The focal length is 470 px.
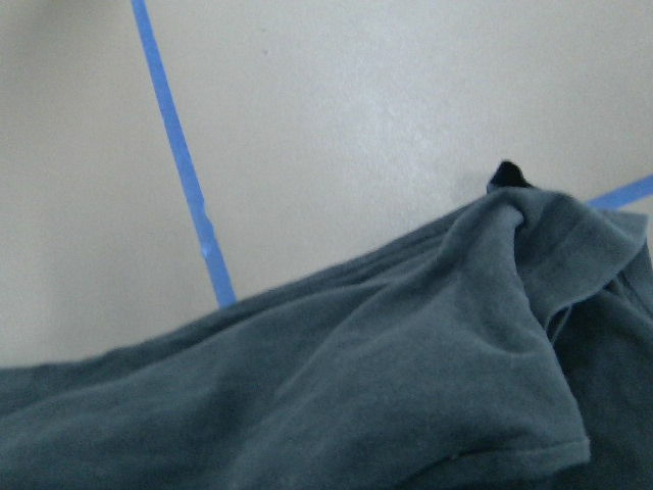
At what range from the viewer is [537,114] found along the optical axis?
0.275 m

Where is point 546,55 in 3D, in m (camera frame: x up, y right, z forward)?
(0.116, 0.135, 0.291)

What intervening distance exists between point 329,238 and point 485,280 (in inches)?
3.52

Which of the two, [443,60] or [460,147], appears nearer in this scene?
[460,147]

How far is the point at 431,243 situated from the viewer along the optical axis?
23.8 centimetres

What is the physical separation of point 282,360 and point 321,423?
0.038 meters

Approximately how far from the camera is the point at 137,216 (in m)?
0.279

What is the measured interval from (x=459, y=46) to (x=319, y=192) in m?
0.136

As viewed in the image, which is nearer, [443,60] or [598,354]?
[598,354]

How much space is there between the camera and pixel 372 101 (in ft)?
0.963

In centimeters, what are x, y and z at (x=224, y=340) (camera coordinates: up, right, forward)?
(-4.6, -4.8, 22.2)

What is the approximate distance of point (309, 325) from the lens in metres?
0.222

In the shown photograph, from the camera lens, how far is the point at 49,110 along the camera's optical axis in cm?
32.4

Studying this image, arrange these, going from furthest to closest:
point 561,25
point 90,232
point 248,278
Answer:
point 561,25 > point 90,232 > point 248,278

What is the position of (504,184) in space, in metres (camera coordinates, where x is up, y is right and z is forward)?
(0.031, 0.093, 0.247)

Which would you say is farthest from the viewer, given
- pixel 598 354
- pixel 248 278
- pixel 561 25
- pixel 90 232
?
pixel 561 25

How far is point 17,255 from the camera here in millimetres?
278

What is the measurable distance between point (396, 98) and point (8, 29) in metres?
0.311

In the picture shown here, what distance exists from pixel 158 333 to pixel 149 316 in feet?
0.037

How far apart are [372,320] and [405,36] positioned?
0.200 metres

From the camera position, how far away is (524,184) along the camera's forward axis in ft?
0.803

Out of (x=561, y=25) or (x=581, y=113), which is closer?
(x=581, y=113)

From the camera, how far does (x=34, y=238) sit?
28.2cm
